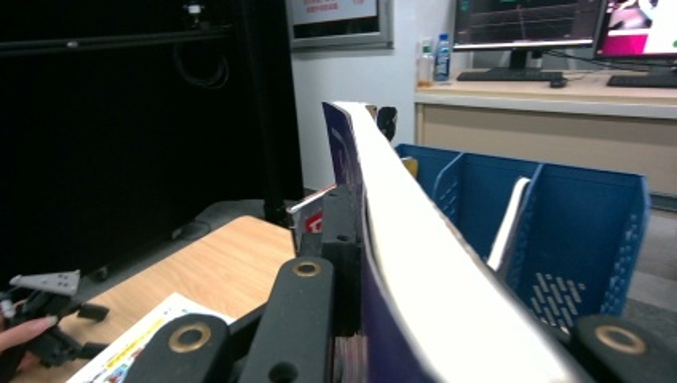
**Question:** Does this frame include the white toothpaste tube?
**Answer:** No

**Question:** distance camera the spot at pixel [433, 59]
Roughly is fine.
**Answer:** Approximately 5 feet.

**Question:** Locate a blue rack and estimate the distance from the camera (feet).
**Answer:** [589, 222], 1 foot

